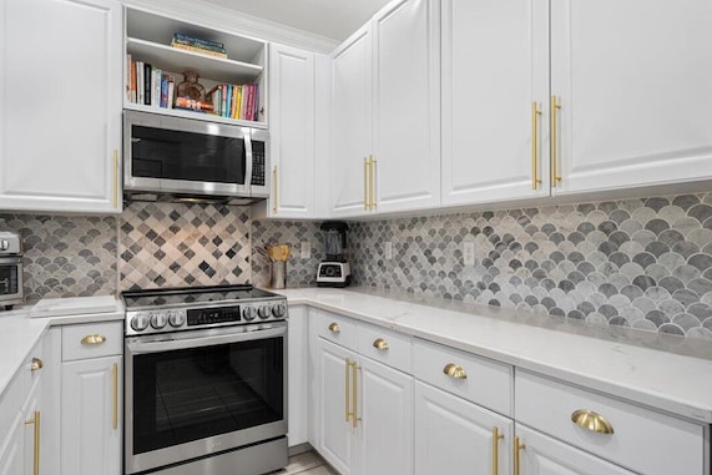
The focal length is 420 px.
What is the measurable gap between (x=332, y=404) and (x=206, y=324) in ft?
2.45

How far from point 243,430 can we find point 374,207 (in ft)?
4.46

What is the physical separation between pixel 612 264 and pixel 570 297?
211mm

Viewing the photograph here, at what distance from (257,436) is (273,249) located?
115 cm

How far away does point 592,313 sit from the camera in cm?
160

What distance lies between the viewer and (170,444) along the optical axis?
6.31ft

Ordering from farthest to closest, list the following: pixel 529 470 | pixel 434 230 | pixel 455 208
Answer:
pixel 434 230
pixel 455 208
pixel 529 470

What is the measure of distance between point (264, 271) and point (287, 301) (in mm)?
656

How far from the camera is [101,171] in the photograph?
206cm

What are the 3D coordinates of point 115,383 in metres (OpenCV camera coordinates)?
(-1.08, 0.65, 1.82)

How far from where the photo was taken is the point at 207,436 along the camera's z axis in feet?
6.60

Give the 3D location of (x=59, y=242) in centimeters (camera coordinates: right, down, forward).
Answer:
(-164, 3, 224)

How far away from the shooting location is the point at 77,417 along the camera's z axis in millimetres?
1750

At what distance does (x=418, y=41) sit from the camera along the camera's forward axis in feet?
6.45

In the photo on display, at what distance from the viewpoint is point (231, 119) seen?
2.45 metres

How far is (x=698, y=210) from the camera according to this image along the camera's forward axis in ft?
4.37

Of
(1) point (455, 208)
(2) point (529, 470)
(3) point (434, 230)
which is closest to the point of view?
(2) point (529, 470)

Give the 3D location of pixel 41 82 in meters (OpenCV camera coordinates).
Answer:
(-1.50, -0.74, 1.94)

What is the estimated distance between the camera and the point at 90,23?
2.04 m

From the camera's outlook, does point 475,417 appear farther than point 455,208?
No

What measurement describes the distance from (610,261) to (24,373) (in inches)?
78.2

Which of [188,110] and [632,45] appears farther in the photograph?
[188,110]

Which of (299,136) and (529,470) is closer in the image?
(529,470)
